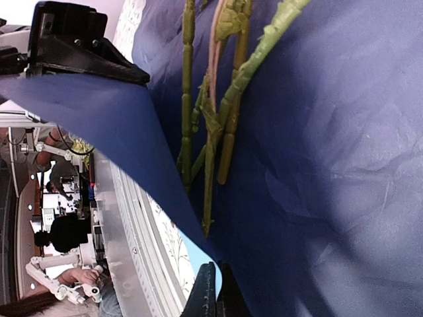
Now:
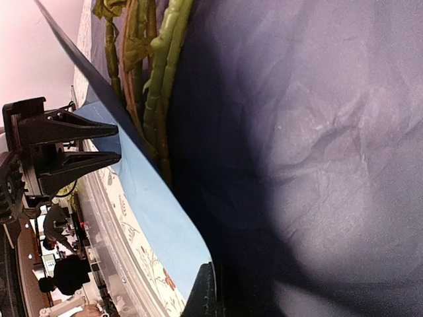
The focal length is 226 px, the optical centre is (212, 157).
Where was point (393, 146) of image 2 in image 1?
out of view
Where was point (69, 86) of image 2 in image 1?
hidden
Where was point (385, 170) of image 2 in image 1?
out of view
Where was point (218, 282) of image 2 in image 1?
on the gripper
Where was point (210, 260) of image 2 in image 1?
on the gripper
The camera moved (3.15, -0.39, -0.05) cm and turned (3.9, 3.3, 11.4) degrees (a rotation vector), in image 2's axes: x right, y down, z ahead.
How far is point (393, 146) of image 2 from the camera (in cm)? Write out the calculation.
Same point in image 1: out of view, so can't triangulate
Depth by eye ~ 4.2 cm
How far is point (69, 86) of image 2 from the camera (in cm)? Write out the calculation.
Same point in image 1: hidden, so can't triangulate
Depth by eye ~ 60.7 cm
